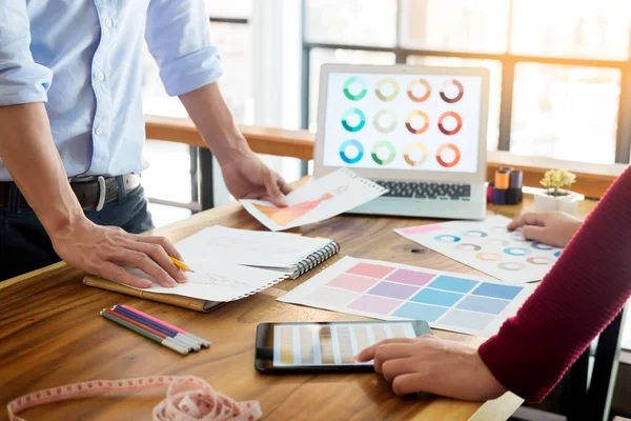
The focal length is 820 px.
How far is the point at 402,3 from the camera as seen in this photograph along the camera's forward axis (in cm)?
477

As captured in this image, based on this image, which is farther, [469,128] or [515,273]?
[469,128]

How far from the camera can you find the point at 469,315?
1216 mm

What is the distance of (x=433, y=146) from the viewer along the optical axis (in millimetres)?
1830

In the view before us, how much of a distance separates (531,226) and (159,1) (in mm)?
917

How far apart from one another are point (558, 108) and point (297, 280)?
11.6ft

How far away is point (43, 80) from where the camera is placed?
4.38 feet

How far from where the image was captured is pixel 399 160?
72.7 inches

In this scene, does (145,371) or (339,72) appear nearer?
(145,371)

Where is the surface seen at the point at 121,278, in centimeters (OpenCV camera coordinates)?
(-30, 10, 127)

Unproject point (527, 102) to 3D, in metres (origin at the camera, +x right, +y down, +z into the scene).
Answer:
(1.19, -0.60, 4.59)

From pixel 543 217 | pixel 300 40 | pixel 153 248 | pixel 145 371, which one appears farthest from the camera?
pixel 300 40

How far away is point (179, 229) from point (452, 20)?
11.1 feet

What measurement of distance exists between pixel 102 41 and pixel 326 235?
56cm

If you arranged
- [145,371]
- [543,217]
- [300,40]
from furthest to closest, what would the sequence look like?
[300,40], [543,217], [145,371]

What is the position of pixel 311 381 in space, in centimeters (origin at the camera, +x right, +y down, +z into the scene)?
(0, 21, 101)

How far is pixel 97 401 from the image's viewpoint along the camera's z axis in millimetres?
959

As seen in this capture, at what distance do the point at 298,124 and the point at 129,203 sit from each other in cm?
352

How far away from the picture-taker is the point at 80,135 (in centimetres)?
153

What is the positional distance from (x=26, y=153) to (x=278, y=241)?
0.47 m

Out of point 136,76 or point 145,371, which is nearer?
point 145,371

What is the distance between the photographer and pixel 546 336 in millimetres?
933

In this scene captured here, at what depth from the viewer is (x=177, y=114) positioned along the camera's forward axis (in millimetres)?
5539
